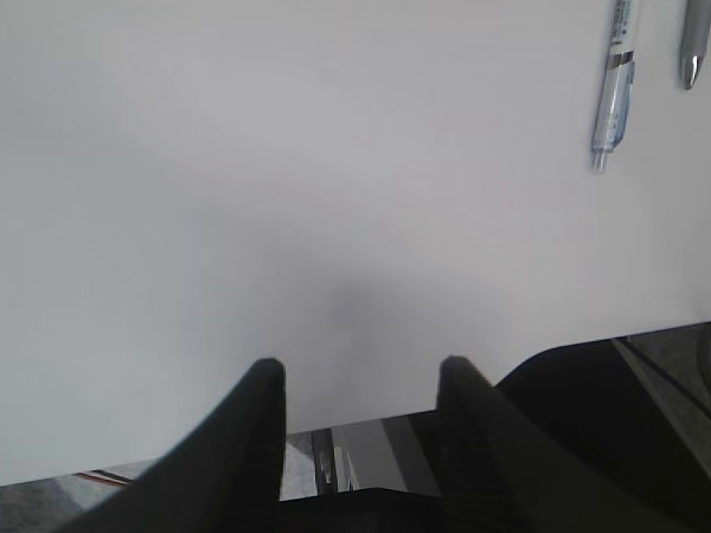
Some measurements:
Depth check: which is nearer the camera, the surface at (161, 88) or the surface at (475, 387)? The surface at (475, 387)
Give me the range from the camera to the blue pen at (612, 91). 0.274 meters
Need depth of the surface at (63, 186) from the camera. 0.266 meters
Is the silver pen at (697, 31) less than 0.5 meters out from the lens? Reply YES or NO. YES
What's the 3D distance the silver pen at (697, 31) to the blue pen at (612, 91)? 0.049 meters
Which is at a greater distance from the camera, the surface at (149, 527) or the surface at (294, 429)? The surface at (294, 429)
The surface at (149, 527) to the surface at (63, 186), how far? 0.238 meters
The surface at (170, 239): less than 0.2 meters from camera? Reply YES or NO. NO
